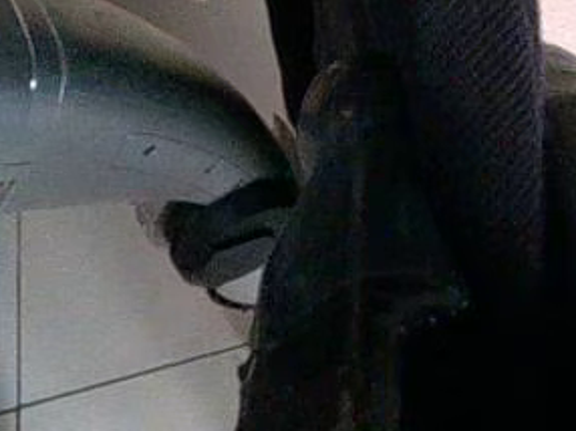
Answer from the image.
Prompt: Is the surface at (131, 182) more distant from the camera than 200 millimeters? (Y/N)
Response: Y

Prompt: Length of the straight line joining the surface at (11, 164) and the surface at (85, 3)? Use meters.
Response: Around 0.076 meters, point to point.

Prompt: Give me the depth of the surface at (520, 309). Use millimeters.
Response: It's 62 millimeters away.

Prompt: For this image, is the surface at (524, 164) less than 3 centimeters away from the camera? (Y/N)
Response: N

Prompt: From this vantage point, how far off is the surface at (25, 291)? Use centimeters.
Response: Somewhere near 94.9 centimeters.

